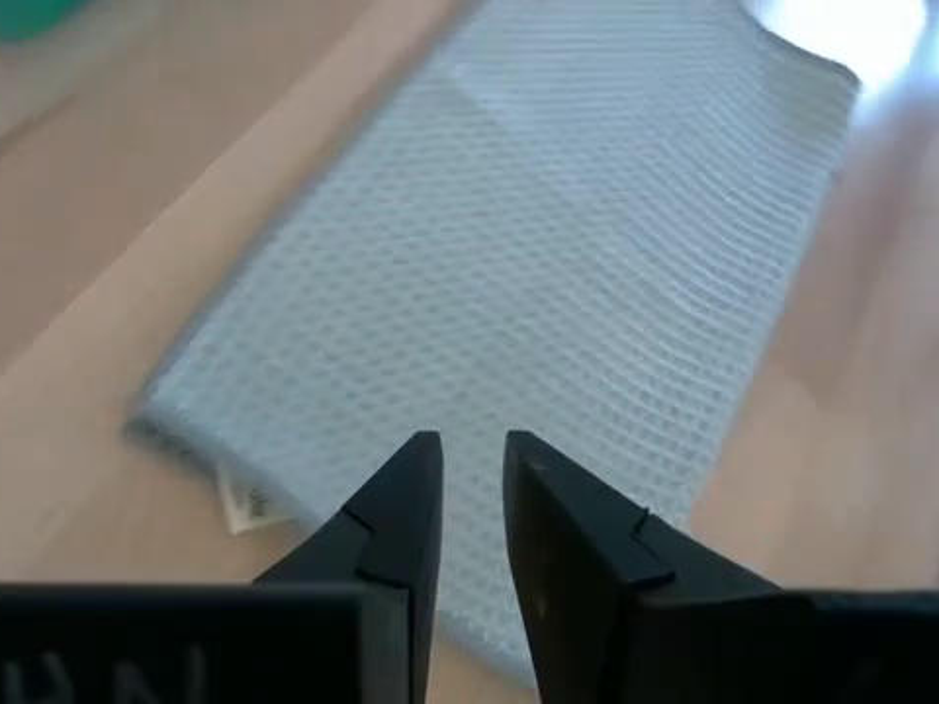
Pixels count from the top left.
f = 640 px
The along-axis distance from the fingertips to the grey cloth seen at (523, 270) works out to 158 millimetres.
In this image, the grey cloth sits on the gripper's right.
